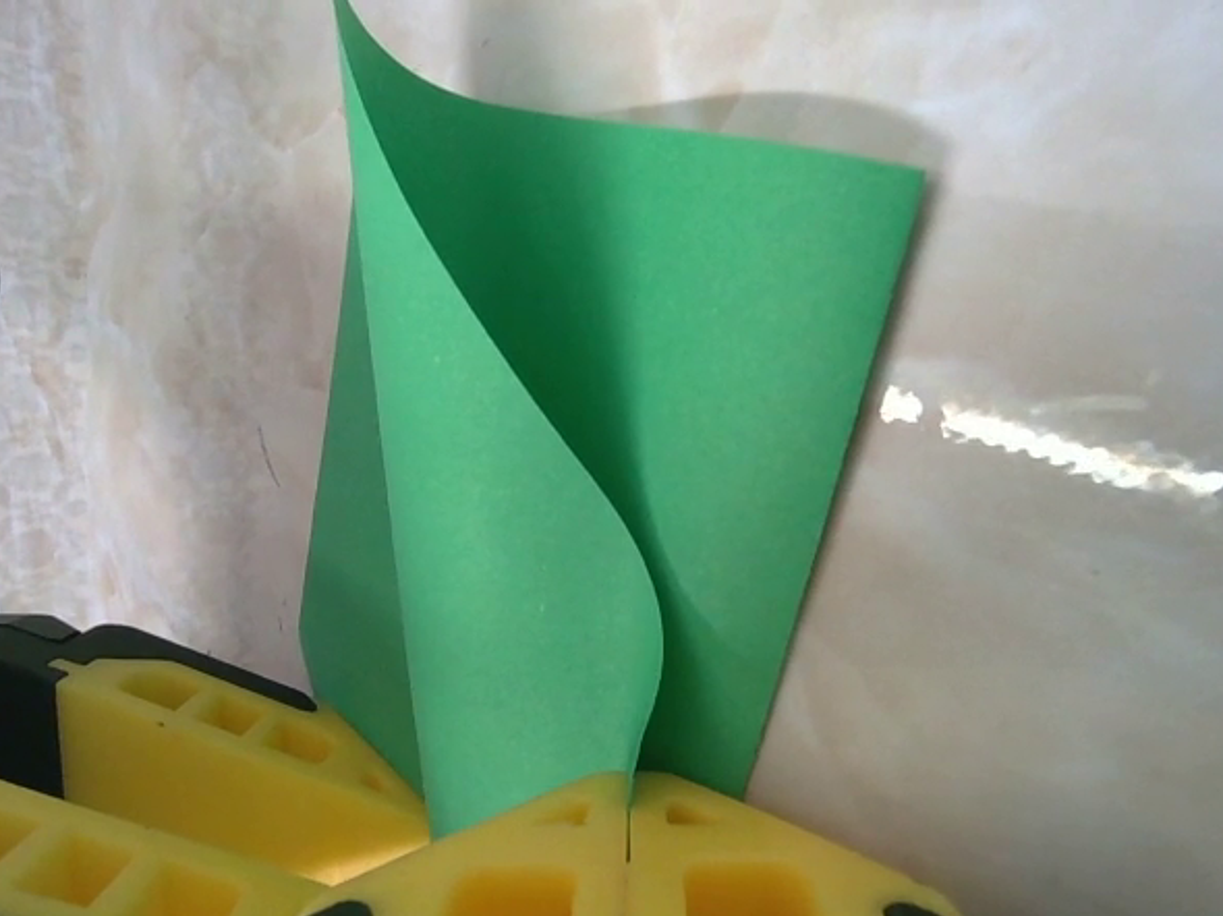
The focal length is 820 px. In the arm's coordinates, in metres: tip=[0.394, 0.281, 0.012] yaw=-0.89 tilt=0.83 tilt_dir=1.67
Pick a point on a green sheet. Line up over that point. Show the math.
Green sheet: pixel (612, 326)
Where the gripper would land: (653, 805)
Gap right in the image ≈ 0.003 m
Gap up in the image ≈ 0.054 m
Image right, in the arm's axes = (cos(yaw), sin(yaw)) = (cos(-0.89), sin(-0.89)) = (0.629, -0.777)
Image up, in the arm's axes = (-sin(yaw), cos(yaw)) = (0.777, 0.629)
Move = gap right × image right + gap up × image up = 0.003 × (0.629, -0.777) + 0.054 × (0.777, 0.629) = (0.044, 0.032) m
Target = tip + move = (0.394, 0.281) + (0.044, 0.032) = (0.438, 0.313) m
Length of the move = √(0.044² + 0.032²) = 0.054 m
Lined up before the move (within 0.02 m)? 0.054 ≥ 0.02, so no
